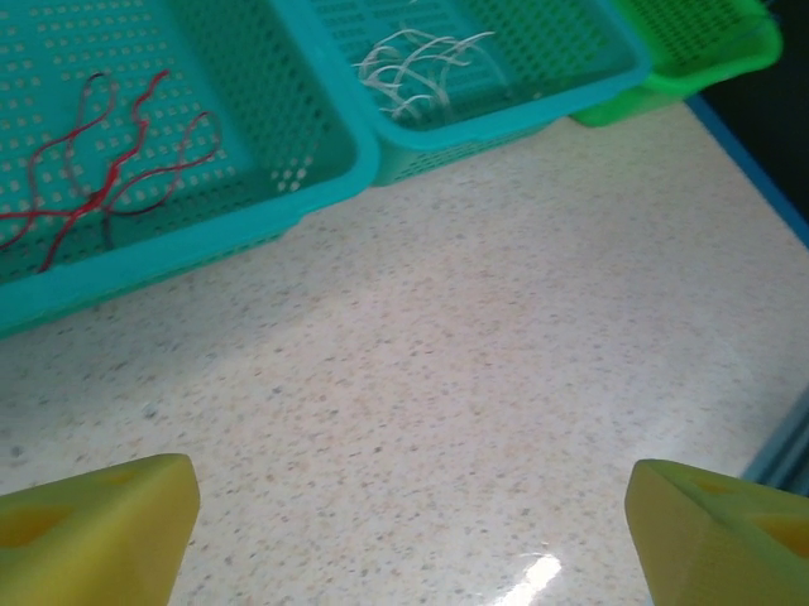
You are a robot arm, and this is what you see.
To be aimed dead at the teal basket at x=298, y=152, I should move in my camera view up.
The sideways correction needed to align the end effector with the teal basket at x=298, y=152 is 73 mm to the left.
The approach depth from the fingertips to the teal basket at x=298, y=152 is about 253 mm.
